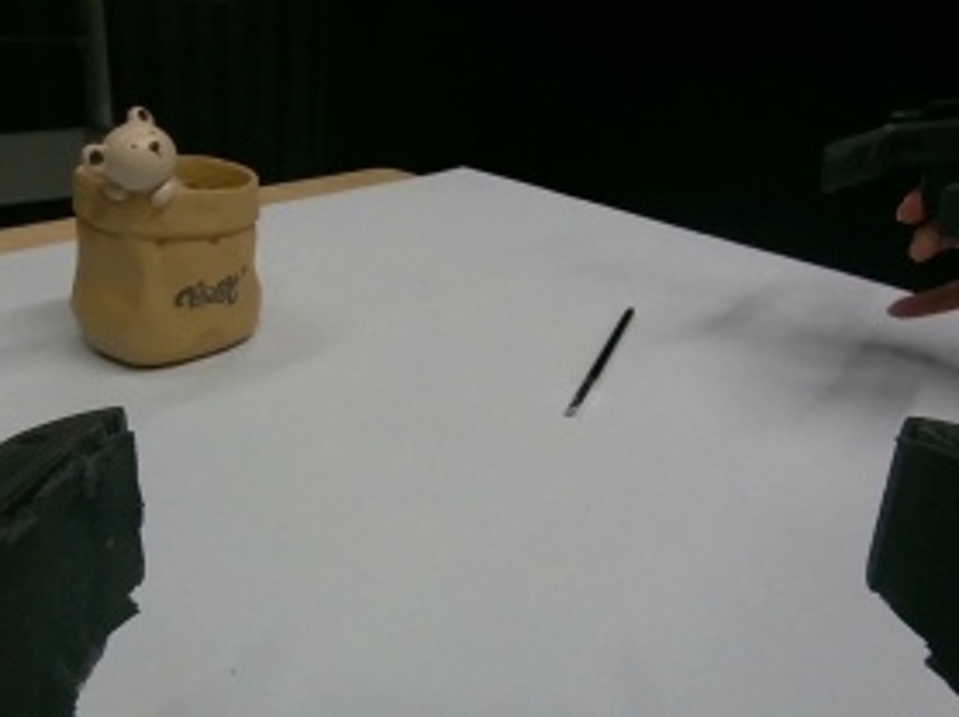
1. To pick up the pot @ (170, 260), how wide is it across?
7.3 centimeters
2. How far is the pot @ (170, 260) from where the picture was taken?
31.4 centimeters
